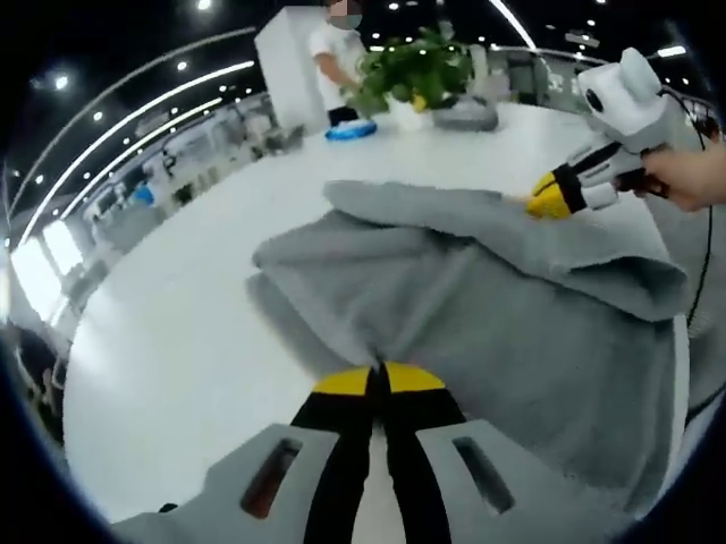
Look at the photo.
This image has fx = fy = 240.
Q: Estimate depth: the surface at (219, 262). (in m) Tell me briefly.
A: The estimated depth of the surface at (219, 262) from the camera is 0.278 m.
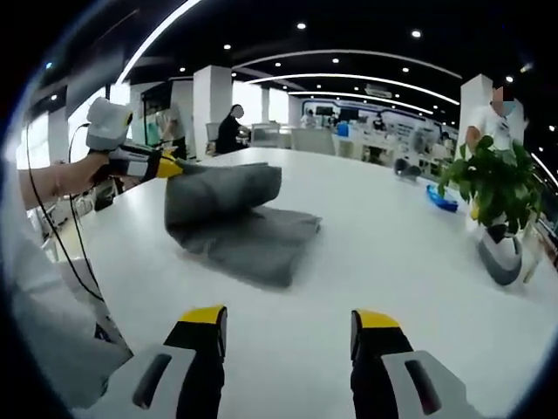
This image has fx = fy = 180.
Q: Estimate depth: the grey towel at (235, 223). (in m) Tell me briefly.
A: The estimated depth of the grey towel at (235, 223) from the camera is 0.320 m.
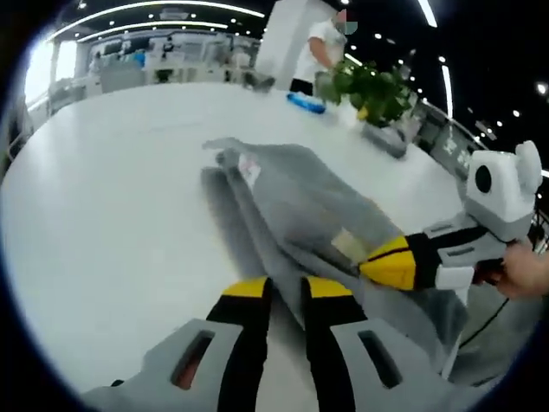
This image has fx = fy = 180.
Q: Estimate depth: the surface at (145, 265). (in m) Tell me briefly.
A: The estimated depth of the surface at (145, 265) from the camera is 0.114 m.
